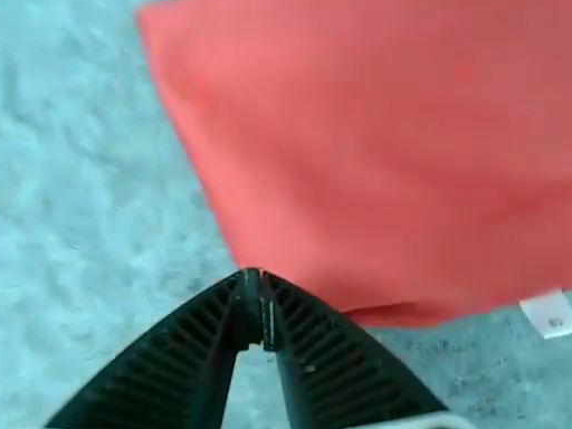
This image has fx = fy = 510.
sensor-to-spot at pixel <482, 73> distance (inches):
7.3
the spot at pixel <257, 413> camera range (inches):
8.2
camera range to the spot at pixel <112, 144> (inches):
7.2
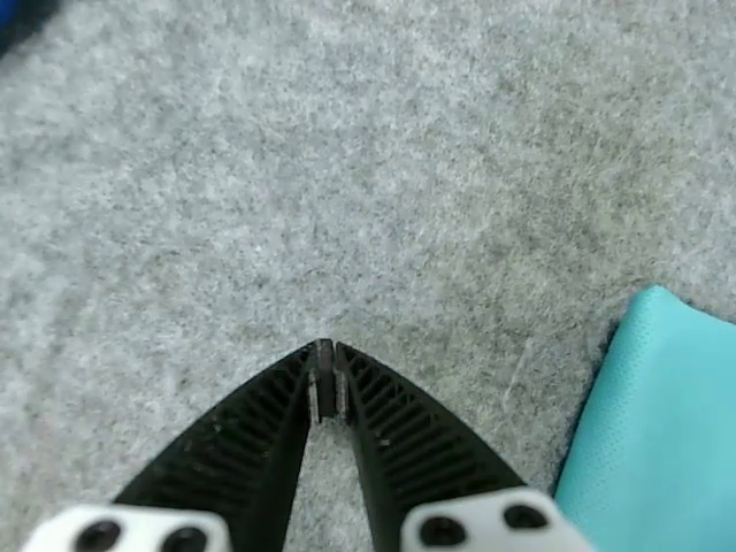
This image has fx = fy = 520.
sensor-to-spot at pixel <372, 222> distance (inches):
5.4
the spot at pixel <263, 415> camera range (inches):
3.9
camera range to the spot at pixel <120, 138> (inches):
5.0
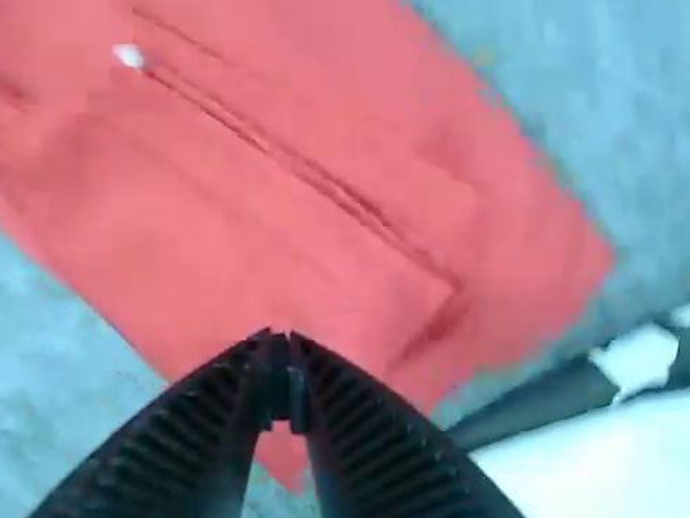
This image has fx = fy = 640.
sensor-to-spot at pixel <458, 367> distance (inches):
8.5
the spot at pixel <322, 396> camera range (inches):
4.6
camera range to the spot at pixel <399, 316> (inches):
8.1
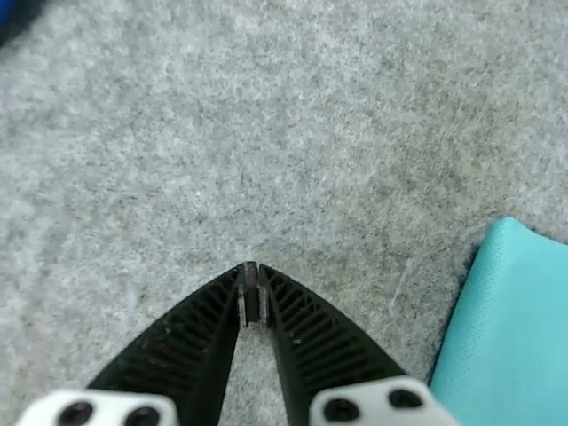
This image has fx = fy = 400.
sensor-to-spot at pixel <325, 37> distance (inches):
5.5
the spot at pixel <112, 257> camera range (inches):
5.1
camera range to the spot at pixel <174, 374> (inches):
3.3
